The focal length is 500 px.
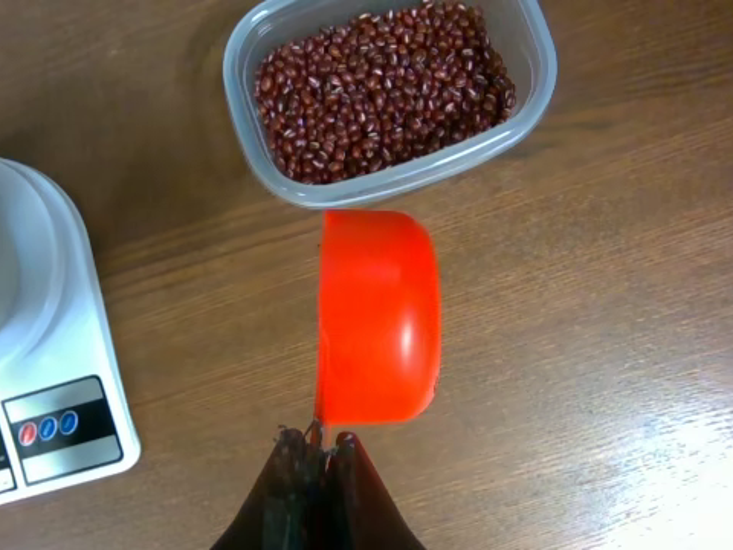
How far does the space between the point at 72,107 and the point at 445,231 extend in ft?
0.90

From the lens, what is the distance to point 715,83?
31.8cm

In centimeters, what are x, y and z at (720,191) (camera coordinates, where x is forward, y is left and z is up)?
(31.2, -21.1, 5.0)

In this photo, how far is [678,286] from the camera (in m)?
0.31

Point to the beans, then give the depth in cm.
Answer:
[387,84], 27.4 cm

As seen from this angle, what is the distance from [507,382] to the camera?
304mm

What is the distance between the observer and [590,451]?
0.980 feet

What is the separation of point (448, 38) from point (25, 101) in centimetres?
29.6

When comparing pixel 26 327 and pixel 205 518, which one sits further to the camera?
pixel 205 518

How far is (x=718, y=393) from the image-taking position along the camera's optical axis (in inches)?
11.81

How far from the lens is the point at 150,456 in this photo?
0.31 m

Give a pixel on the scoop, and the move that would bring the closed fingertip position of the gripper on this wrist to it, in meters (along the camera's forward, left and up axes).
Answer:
(374,320), offset (-0.004, -0.009, 0.027)

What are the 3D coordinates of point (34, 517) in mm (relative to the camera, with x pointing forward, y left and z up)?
(305, 217, -158)

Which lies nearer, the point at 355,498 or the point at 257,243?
the point at 355,498

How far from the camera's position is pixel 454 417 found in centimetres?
30.3

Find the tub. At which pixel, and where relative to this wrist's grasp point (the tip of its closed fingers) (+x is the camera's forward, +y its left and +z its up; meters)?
(237, 106), offset (0.158, 0.059, 0.122)

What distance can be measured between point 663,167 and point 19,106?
17.08 inches

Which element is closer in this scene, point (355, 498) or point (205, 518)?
point (355, 498)

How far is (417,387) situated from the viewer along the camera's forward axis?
9.5cm

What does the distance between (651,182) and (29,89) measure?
423 mm
